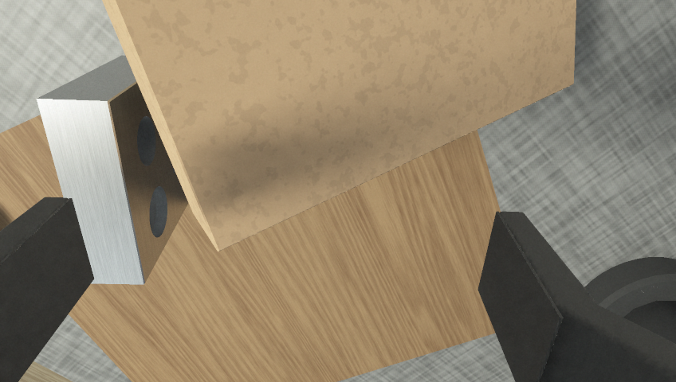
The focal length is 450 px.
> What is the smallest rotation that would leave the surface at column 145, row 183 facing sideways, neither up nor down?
0 degrees
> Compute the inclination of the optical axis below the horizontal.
62 degrees
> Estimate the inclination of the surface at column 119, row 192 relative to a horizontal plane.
0 degrees
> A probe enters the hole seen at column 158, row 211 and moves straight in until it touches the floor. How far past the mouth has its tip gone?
0.5 cm
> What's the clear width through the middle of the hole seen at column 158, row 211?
2.4 cm
